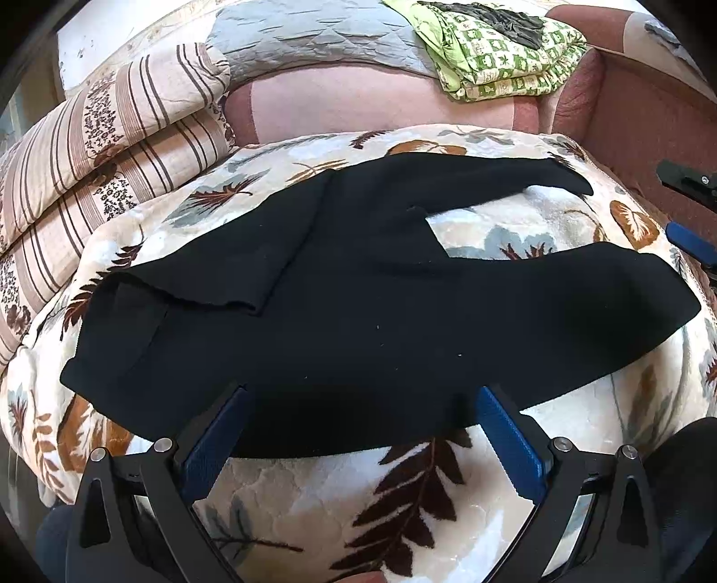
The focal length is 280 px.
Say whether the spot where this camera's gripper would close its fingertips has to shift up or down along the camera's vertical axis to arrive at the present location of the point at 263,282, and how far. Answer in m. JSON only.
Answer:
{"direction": "up", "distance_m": 0.053}

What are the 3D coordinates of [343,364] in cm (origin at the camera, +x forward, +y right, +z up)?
(15.7, -1.0, -3.2)

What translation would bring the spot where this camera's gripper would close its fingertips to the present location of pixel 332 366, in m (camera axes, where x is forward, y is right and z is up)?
(0.026, -0.016, 0.002)

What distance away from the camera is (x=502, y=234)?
0.250 metres

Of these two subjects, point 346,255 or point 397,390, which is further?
point 346,255

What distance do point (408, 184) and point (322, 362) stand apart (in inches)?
8.82

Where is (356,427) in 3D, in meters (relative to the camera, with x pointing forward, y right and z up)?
(0.136, -0.002, -0.061)

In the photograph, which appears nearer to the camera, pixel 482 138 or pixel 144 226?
pixel 144 226

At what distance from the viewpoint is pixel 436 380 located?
146mm

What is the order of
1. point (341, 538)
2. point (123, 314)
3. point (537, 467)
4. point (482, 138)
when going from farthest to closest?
point (482, 138) > point (123, 314) > point (341, 538) > point (537, 467)

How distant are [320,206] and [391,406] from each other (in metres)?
0.197

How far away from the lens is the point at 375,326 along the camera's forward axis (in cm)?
17.1

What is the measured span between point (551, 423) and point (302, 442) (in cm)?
14.4

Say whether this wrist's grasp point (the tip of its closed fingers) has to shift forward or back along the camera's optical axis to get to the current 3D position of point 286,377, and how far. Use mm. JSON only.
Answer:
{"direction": "forward", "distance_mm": 23}

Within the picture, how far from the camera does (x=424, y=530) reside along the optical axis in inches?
3.98

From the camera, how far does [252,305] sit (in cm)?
18.2

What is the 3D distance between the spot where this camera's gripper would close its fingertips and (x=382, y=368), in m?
0.026

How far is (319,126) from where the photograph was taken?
495 mm

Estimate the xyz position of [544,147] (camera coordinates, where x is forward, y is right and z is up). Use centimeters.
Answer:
(44.6, 40.8, 35.6)

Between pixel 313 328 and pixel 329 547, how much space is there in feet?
0.420

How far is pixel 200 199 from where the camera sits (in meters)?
0.325

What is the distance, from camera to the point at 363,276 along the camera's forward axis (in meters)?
0.199

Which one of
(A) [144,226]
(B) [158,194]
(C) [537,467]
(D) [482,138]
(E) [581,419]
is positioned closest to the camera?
(C) [537,467]

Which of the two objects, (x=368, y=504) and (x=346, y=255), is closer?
(x=368, y=504)

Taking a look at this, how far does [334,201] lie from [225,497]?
10.21 inches

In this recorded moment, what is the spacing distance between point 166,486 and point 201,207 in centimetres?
34.6

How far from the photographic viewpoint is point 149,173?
30.7 centimetres
